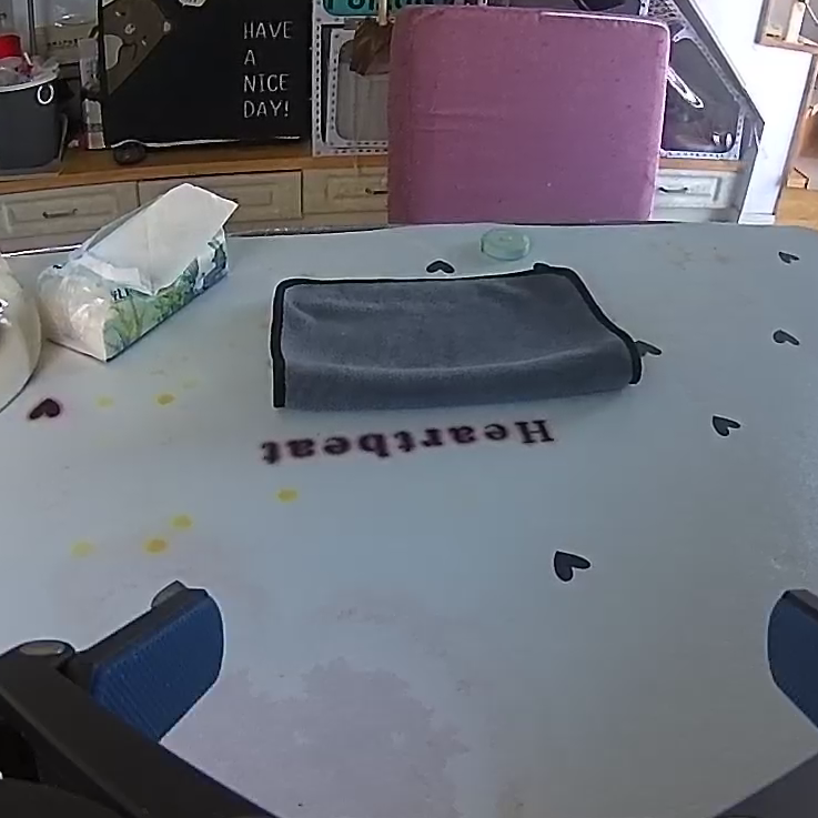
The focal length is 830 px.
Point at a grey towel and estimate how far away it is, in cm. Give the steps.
Location: (444, 341)
Edges: (270, 349), (621, 328)
Size in the image = sqrt((621 - 270)^2 + (349 - 328)^2) = 352 px
Actual size: about 29.9 cm
Depth = focal length * actual size / size in the image = 830 * 29.9 / 352 = 70.5 cm
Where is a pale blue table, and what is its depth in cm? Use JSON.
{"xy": [386, 549], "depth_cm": 52.6}
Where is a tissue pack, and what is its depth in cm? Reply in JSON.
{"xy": [141, 288], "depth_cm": 63.8}
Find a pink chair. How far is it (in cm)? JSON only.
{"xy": [524, 110], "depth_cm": 206.2}
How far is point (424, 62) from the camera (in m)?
1.920
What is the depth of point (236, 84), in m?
2.131
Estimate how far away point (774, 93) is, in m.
2.451
